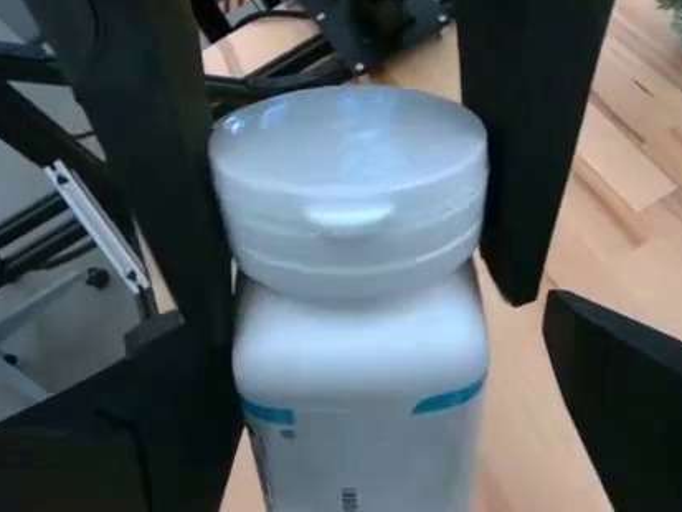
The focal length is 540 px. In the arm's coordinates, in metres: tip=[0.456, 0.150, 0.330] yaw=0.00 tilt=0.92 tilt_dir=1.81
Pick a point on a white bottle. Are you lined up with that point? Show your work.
White bottle: at (350, 164)
Where the gripper would land, going straight down: (411, 309)
Offset right in the picture ≈ 0.004 m
Offset up in the picture ≈ 0.001 m
Picture right, in the arm's axes = (cos(yaw), sin(yaw)) = (cos(0.00), sin(0.00)) = (1.000, 0.000)
Picture up, in the arm's axes = (-sin(yaw), cos(yaw)) = (0.000, 1.000)
Move = offset right × picture right + offset up × picture up = 0.004 × (1.000, 0.000) + 0.001 × (0.000, 1.000) = (0.004, 0.001) m
Goal = tip + move = (0.456, 0.150) + (0.004, 0.001) = (0.460, 0.151) m
Distance to move = √(0.004² + 0.001²) = 0.004 m
Lined up (within 0.02 m)? 0.004 < 0.02, so yes
